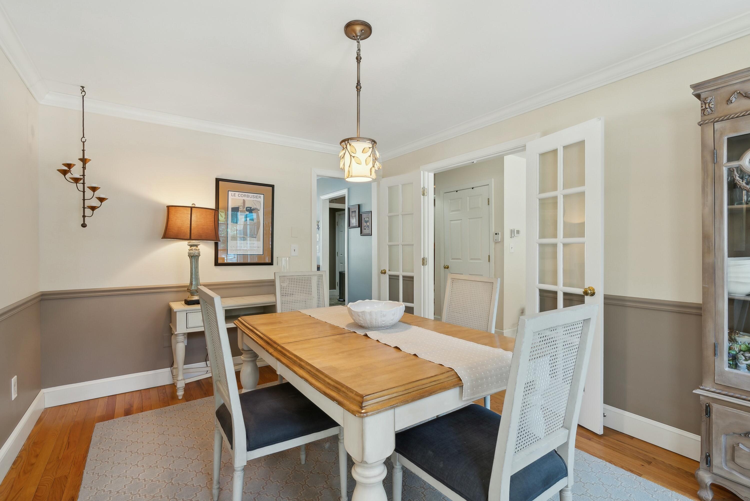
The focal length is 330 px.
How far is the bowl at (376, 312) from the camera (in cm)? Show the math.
Edges: (347, 310), (404, 310)
Actual size ≈ 33.5 cm
Size in pixels = 404 − 347 = 57 px
Depth = focal length × actual size ÷ size in pixels = 330 × 33.5 ÷ 57 = 193.9 cm
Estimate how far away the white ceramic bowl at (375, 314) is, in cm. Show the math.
Edges: (347, 307), (404, 309)
Actual size ≈ 33.9 cm
Size in pixels = √((404 − 347)² + (309 − 307)²) = 57 px
Depth = focal length × actual size ÷ size in pixels = 330 × 33.9 ÷ 57 = 196.3 cm
